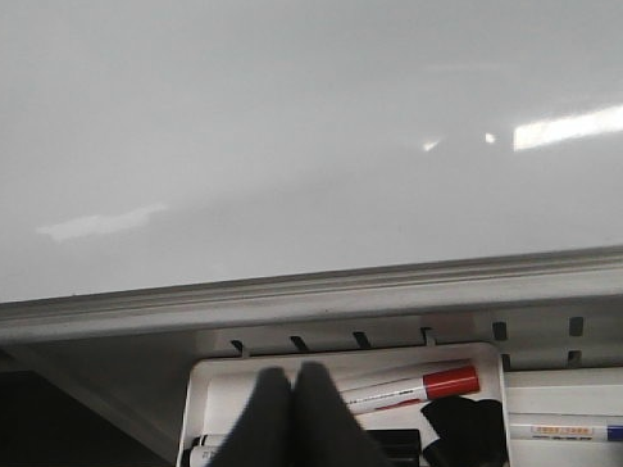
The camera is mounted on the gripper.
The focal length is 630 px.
<question>Which object lies further away from the lens, the surface at (33, 235) or the surface at (433, 22)?</question>
<answer>the surface at (33, 235)</answer>
<question>Determine whether the surface at (141, 257) is located at a distance greater than 100mm from the camera. (yes/no)</question>
<answer>yes</answer>
<question>What's the range from the camera to the surface at (86, 28)?</question>
<answer>about 253mm</answer>
<question>Is the gap between the camera and the surface at (24, 339) smaller than 200mm? (yes/no)</question>
<answer>no</answer>
<question>Distance from the surface at (9, 298) to the surface at (86, 28)?</question>
<answer>about 128mm</answer>
<question>Roughly how far is the surface at (24, 339) from the surface at (33, 235) in the actual scene?</question>
<answer>about 49mm</answer>
<question>distance from camera to the surface at (9, 298)?</question>
<answer>about 290mm</answer>
<question>Give the depth of the surface at (182, 244) relative to the camera.</question>
<answer>about 262mm</answer>
